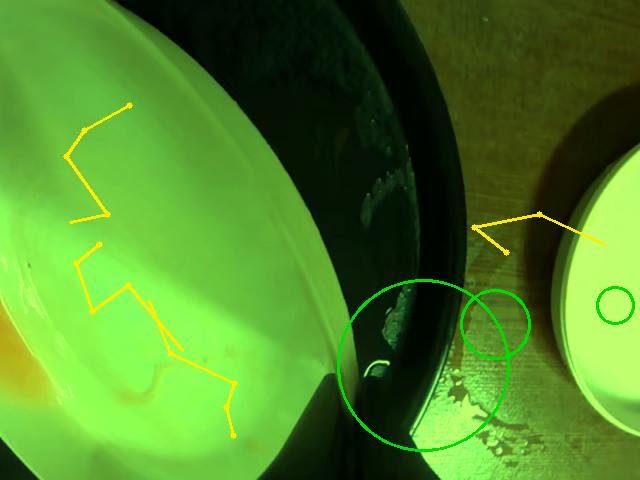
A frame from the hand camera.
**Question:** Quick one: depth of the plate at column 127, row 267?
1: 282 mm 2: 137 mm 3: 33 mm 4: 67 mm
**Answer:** 2

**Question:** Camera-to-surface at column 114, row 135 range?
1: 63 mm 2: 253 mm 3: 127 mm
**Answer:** 3

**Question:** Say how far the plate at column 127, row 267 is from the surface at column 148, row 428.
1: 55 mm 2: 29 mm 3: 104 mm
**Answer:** 1

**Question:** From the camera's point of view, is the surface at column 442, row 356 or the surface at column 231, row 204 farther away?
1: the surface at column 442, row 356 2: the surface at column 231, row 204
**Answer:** 1

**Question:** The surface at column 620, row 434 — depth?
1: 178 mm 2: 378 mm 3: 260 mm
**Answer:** 3

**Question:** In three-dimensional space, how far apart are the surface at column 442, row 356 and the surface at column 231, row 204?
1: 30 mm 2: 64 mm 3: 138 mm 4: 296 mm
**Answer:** 3

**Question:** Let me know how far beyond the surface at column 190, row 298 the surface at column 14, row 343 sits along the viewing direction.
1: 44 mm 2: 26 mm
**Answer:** 2

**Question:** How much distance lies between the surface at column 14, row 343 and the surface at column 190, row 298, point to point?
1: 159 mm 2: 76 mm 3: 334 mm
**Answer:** 2

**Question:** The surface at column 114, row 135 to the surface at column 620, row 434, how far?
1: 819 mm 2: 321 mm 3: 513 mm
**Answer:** 2

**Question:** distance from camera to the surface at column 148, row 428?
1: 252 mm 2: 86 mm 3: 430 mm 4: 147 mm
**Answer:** 4

